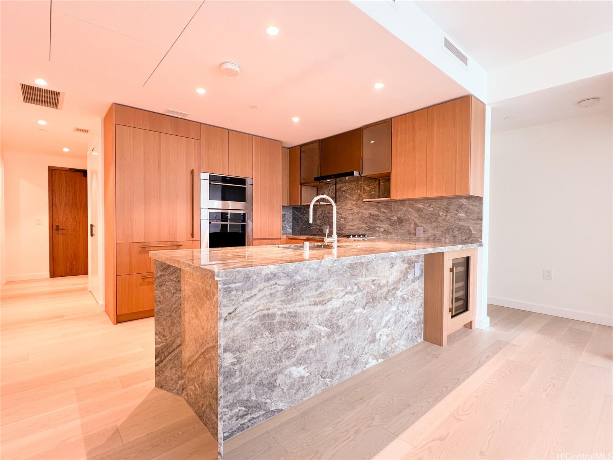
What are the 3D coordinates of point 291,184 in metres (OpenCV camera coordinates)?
(-0.23, -0.71, 4.81)

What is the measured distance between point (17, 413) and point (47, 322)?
1.87 m

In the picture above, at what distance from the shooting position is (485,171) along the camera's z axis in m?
3.04

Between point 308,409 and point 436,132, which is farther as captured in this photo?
point 436,132

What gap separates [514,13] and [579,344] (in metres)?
2.68

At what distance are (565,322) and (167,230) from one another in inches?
172

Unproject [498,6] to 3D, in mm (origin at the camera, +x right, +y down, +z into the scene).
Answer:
(1307, -1518, 2104)

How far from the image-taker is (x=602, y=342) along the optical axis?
8.82ft

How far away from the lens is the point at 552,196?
351 centimetres

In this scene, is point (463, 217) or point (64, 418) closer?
point (64, 418)

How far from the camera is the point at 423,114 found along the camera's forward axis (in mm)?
3141

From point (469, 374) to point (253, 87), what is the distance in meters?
2.77

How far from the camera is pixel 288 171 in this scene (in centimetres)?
487

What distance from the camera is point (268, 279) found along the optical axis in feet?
5.08

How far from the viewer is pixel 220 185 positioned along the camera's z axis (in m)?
3.82

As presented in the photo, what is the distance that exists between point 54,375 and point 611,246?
4.98 meters

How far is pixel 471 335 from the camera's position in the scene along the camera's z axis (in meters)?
2.87

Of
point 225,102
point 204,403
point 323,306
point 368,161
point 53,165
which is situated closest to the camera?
point 204,403

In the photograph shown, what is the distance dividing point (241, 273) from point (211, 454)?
852mm

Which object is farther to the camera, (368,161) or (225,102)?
(368,161)

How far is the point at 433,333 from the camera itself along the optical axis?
263cm

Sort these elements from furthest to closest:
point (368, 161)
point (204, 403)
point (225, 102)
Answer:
1. point (368, 161)
2. point (225, 102)
3. point (204, 403)

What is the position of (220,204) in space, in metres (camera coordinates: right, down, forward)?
(-1.07, -0.32, 3.84)
